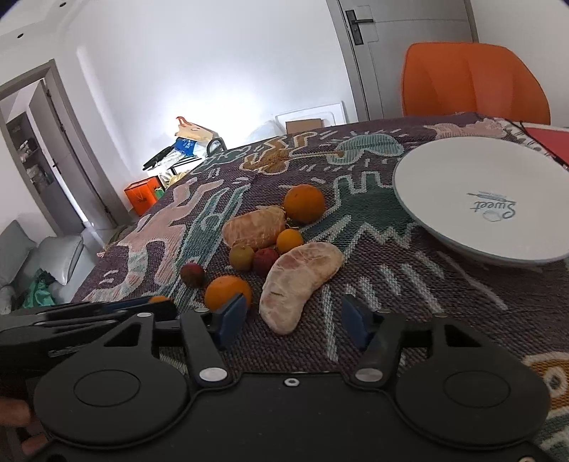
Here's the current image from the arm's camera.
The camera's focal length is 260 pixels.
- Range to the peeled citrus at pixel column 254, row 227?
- about 26.1 centimetres
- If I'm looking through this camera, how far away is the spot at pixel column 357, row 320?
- about 9.7 centimetres
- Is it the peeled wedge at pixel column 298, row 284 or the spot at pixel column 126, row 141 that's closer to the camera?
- the peeled wedge at pixel column 298, row 284
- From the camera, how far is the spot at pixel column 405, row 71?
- about 55.4 centimetres
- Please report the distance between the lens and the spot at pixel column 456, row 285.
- about 16.1 centimetres
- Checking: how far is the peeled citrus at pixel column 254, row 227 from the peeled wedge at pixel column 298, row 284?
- about 8.7 centimetres
